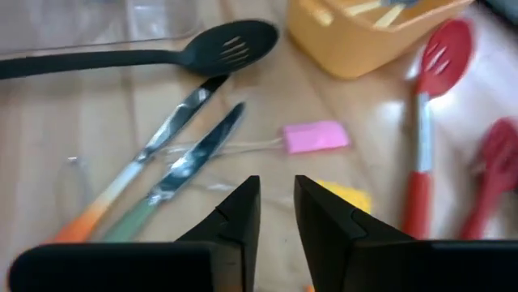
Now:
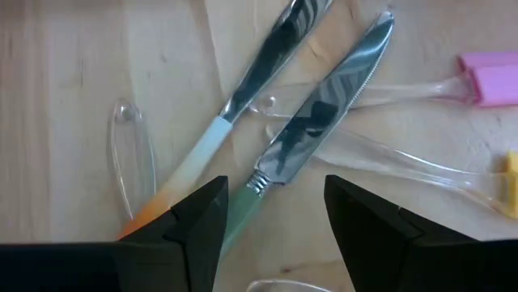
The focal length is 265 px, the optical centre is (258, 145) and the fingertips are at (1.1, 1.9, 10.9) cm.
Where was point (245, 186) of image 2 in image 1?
[144, 201]
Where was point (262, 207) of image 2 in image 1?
[152, 215]
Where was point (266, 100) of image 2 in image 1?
[165, 152]
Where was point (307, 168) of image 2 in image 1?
[186, 189]
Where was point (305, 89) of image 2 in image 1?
[190, 145]
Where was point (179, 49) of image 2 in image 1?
[113, 124]
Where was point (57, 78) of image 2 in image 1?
[29, 141]
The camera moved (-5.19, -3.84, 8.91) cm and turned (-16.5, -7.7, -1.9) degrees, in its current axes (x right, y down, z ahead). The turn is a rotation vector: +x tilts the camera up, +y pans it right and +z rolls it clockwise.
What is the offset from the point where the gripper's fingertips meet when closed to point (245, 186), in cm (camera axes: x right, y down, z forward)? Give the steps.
Match in image 1: (144, 201)
Lens distortion: small
With the camera's turn undone = (144, 201) rotated by (16.5, 7.7, 1.9) degrees = (185, 120)
Disparity in y = 120 - 186 = -66 px
Pixels from centre = 120 - 145 = -25 px
Depth = (focal length × move down - pixels from centre × move ahead) / disparity = (265 × (-3.84) - (-25) × 8.91) / (-66) = (-1017.6 - (-222.75)) / (-66) = -794.85 / (-66) = 12.0 cm
Right of the camera = (x - centre x) × depth / focal length = (245 - 258) × 12.0 / 265 = -0.6 cm
Down from the camera = (y - centre y) × depth / focal length = (186 - 145) × 12.0 / 265 = 1.9 cm
Offset = (right, down, depth) - fingertips = (-0.6, 1.9, 12.0) - (1.1, 1.9, 10.9) = (-1.7, 0.0, 1.1) cm
Between the fingers? maybe
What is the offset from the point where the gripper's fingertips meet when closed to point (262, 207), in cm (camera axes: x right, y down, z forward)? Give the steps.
Match in image 1: (152, 215)
Lens distortion: small
With the camera's turn undone = (152, 215) rotated by (16.5, 7.7, 1.9) degrees = (193, 133)
Disparity in y = 133 - 207 = -74 px
Pixels from centre = 133 - 145 = -12 px
Depth = (focal length × move down - pixels from centre × move ahead) / disparity = (265 × (-3.84) - (-12) × 8.91) / (-74) = (-1017.6 - (-106.92)) / (-74) = -910.68 / (-74) = 12.3 cm
Right of the camera = (x - centre x) × depth / focal length = (262 - 258) × 12.3 / 265 = 0.2 cm
Down from the camera = (y - centre y) × depth / focal length = (207 - 145) × 12.3 / 265 = 2.9 cm
Offset = (right, down, depth) - fingertips = (0.2, 2.9, 12.3) - (1.1, 1.9, 10.9) = (-0.9, 1.0, 1.4) cm
Between the fingers? maybe
